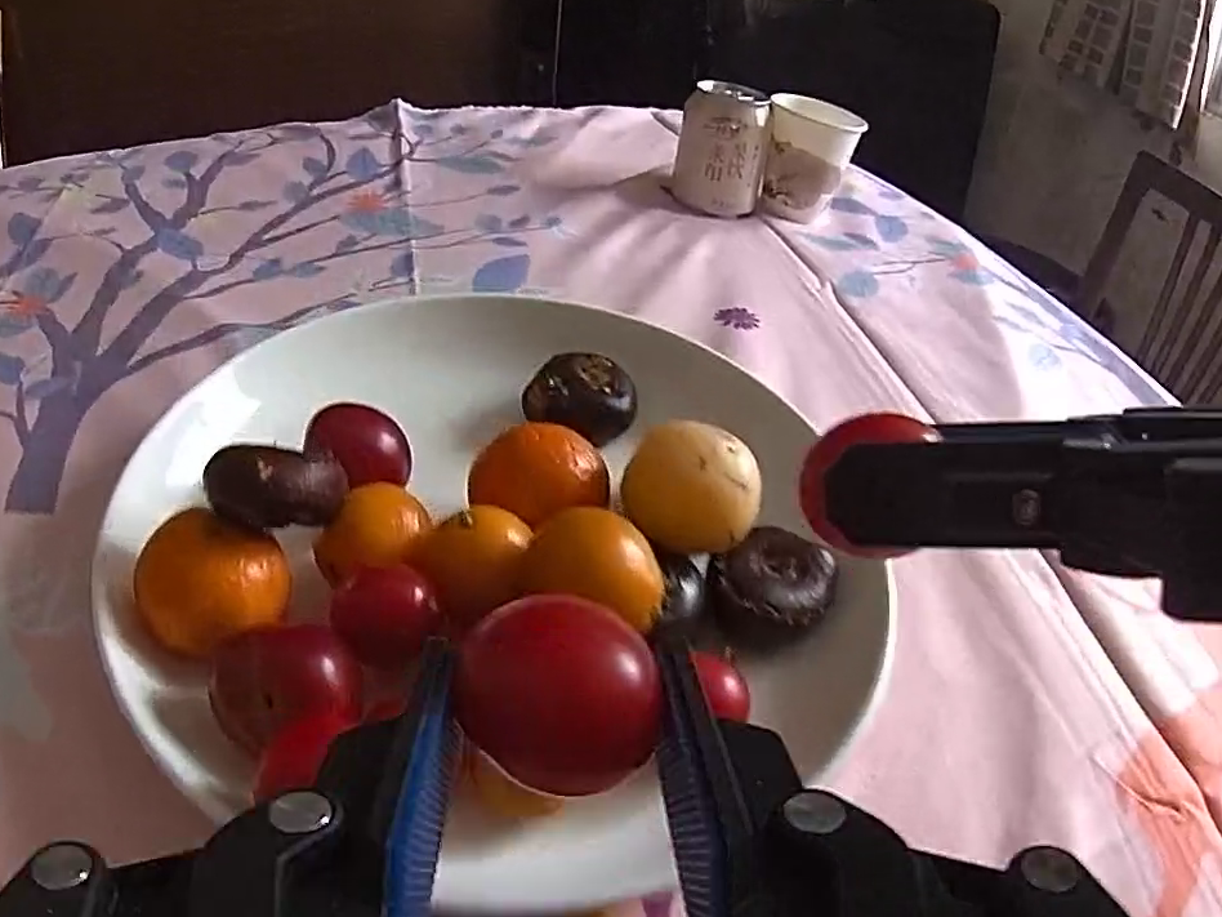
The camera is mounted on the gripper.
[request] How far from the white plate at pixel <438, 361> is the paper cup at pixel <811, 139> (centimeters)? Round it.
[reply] 35 centimeters
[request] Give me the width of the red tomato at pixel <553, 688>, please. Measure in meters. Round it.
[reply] 0.03 meters
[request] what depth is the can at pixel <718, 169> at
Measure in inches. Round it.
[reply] 21 inches
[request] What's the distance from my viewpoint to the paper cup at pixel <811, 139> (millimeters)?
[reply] 517 millimeters
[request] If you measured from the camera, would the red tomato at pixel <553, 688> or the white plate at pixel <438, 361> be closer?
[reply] The red tomato
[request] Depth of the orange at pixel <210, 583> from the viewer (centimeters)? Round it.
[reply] 20 centimeters
